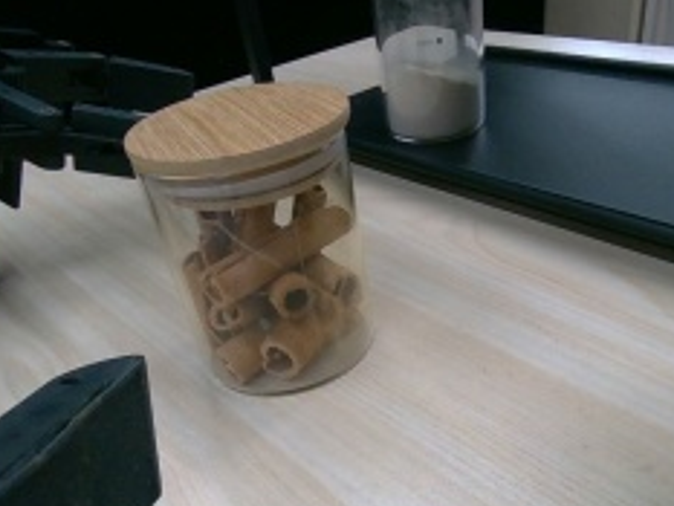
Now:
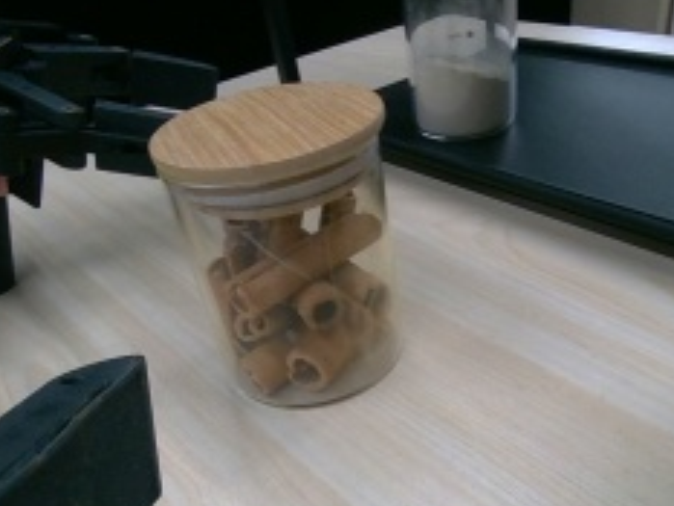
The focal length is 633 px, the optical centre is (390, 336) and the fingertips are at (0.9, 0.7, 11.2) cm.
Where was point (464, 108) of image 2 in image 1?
[434, 112]
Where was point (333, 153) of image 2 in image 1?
[300, 145]
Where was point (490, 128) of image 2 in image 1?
[459, 131]
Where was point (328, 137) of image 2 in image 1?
[295, 130]
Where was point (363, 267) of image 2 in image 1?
[333, 259]
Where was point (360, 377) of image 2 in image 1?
[331, 364]
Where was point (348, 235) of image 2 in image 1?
[319, 228]
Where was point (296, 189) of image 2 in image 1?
[265, 180]
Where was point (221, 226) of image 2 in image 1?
[194, 218]
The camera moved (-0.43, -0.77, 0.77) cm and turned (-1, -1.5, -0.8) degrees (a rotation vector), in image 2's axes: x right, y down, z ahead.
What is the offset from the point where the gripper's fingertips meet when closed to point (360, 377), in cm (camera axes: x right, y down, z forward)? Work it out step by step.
Same point in image 1: (331, 364)
Lens distortion: small
With the camera's turn undone = (331, 364) rotated by (1, 1.5, 0.8) degrees = (347, 352)
Shift in y = 352 - 377 = -25 px
Pixels from centre = 352 - 336 = 16 px
Depth = (focal length * move down - pixels from centre * move ahead) / shift = (633 * (-0.77) - 16 * 0.77) / (-25) = (-487.41 - 12.32) / (-25) = -499.73 / (-25) = 20.0 cm
Right of the camera = (x - centre x) * depth / focal length = (360 - 390) * 20.0 / 633 = -0.9 cm
Down from the camera = (y - centre y) * depth / focal length = (377 - 336) * 20.0 / 633 = 1.3 cm
From the fingertips = (right, down, depth) - fingertips = (-0.9, 1.3, 20.0) - (0.9, 0.7, 11.2) = (-1.8, 0.6, 8.8) cm
Between the fingers? no
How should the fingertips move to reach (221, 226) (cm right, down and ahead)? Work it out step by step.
Same point in image 1: (194, 218)
Lens distortion: small
With the camera's turn undone = (194, 218) rotated by (1, 1.5, 0.8) degrees = (213, 205)
Shift in y = 205 - 226 = -21 px
Pixels from centre = 205 - 336 = -131 px
Depth = (focal length * move down - pixels from centre * move ahead) / shift = (633 * (-0.77) - (-131) * 0.77) / (-21) = (-487.41 - (-100.87)) / (-21) = -386.54 / (-21) = 18.4 cm
Right of the camera = (x - centre x) * depth / focal length = (221 - 390) * 18.4 / 633 = -4.9 cm
Down from the camera = (y - centre y) * depth / focal length = (226 - 336) * 18.4 / 633 = -3.2 cm
From the fingertips = (right, down, depth) - fingertips = (-4.9, -3.2, 18.4) - (0.9, 0.7, 11.2) = (-5.8, -3.9, 7.2) cm
Between the fingers? no
